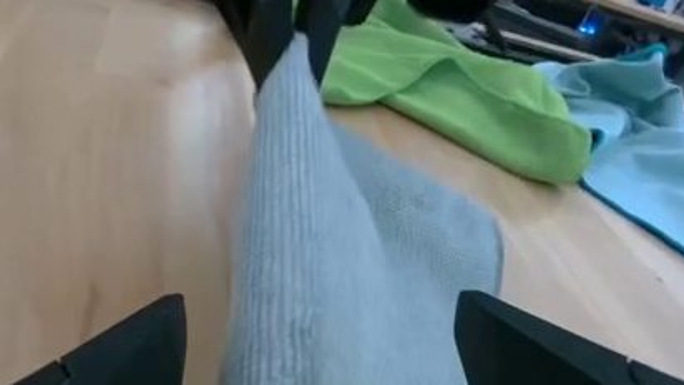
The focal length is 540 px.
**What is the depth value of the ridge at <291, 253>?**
11.2 cm

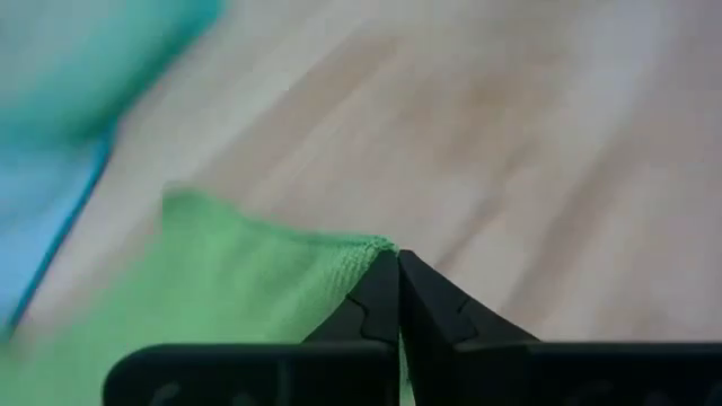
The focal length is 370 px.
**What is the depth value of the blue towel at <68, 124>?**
28.5 cm

